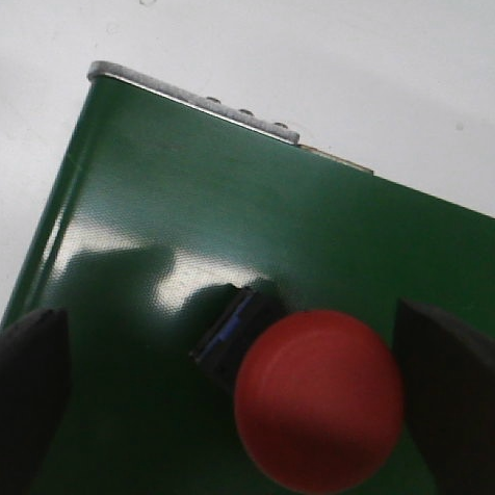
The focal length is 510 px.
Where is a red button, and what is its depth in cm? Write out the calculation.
Pixel: (318, 391)
Edges: (235, 401), (402, 401)
Apparent size = 402 - 235 = 167 px
True size ≈ 3.6 cm
Depth = focal length * true size / apparent size = 510 * 3.6 / 167 = 11.0 cm
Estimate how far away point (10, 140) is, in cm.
24.5
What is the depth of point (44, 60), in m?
0.25
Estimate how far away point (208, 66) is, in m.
0.27
